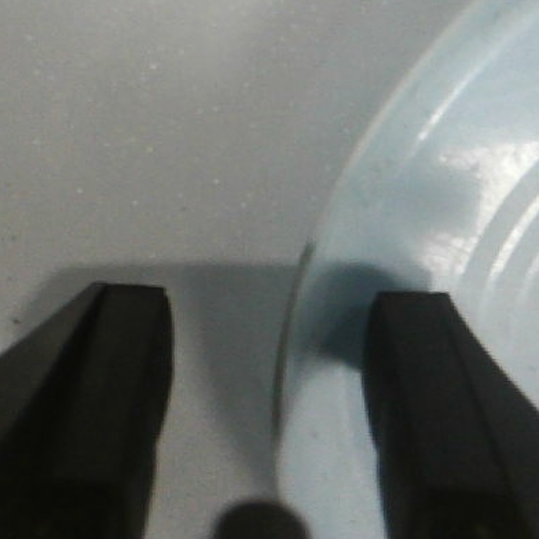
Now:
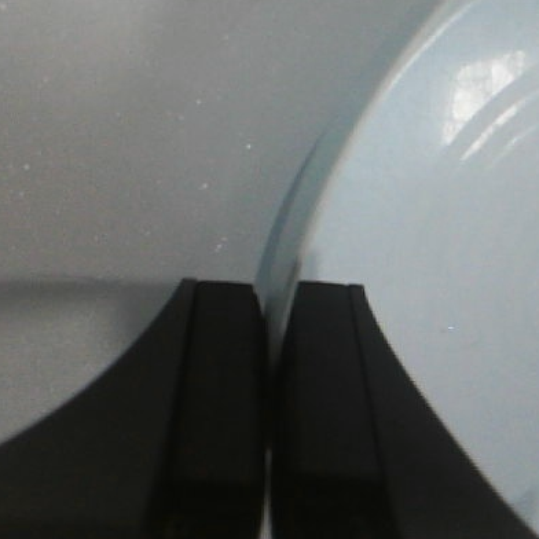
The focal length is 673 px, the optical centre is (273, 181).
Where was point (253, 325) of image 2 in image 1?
on the gripper
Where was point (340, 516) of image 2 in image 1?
on the gripper
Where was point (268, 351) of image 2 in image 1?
on the gripper
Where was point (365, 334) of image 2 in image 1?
on the gripper
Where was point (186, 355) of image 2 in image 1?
on the gripper
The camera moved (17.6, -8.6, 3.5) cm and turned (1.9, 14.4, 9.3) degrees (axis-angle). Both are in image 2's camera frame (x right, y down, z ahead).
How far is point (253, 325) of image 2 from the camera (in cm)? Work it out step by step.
Match in image 1: it moves with the camera, so can't triangulate
Depth ≈ 10.3 cm
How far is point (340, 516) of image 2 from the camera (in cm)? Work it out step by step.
Match in image 1: it moves with the camera, so can't triangulate
Depth ≈ 7.1 cm
